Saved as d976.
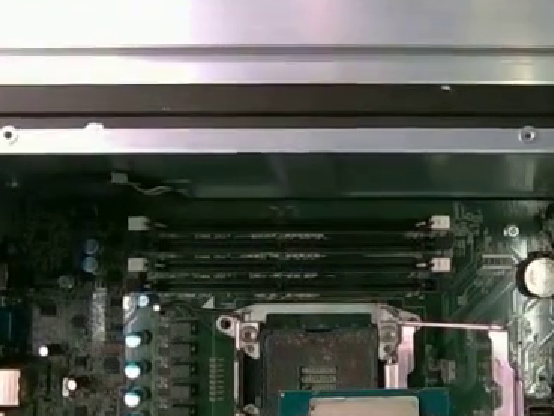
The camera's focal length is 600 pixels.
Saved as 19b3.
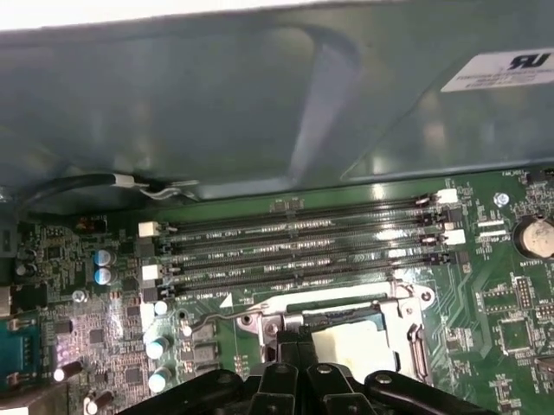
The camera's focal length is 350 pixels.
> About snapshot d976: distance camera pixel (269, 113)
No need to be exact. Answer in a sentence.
The distance from the camera to pixel (269, 113) is 160 mm.
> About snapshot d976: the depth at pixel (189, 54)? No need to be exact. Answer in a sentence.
The distance between the lens and pixel (189, 54) is 343 mm.
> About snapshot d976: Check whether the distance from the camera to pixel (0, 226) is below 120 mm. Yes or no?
no
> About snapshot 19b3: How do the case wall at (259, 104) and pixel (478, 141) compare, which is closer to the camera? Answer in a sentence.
Measured from the camera, the closer of the case wall at (259, 104) and pixel (478, 141) is the case wall at (259, 104).
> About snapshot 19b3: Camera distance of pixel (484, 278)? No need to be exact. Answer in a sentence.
The distance from the camera to pixel (484, 278) is 183 mm.
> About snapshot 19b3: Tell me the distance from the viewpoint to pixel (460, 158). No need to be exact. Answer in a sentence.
The image puts pixel (460, 158) at a depth of 163 mm.
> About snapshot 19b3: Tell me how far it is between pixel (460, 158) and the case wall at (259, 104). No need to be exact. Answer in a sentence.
Going straight from pixel (460, 158) to the case wall at (259, 104) covers 120 mm.
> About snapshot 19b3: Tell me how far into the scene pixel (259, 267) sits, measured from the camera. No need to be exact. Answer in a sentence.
The distance between the lens and pixel (259, 267) is 177 mm.
